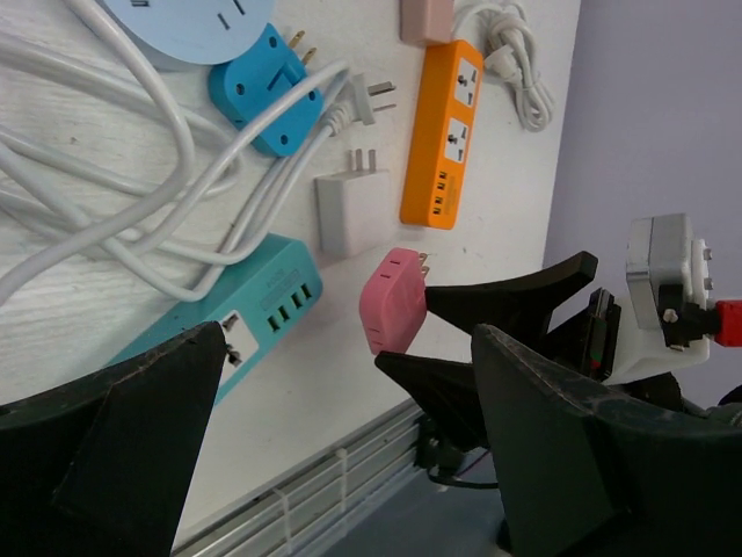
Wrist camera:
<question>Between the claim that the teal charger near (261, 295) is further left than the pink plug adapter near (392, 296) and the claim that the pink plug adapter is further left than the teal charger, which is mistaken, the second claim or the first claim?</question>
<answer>the second claim</answer>
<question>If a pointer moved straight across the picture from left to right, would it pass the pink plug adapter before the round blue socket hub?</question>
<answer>no</answer>
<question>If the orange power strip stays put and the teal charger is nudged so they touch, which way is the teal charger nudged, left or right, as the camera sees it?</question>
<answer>right</answer>
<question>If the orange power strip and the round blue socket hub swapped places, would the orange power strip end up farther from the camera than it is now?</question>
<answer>no</answer>
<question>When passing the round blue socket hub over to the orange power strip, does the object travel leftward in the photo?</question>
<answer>no</answer>
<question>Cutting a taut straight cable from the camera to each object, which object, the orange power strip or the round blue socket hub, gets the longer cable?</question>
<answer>the orange power strip</answer>
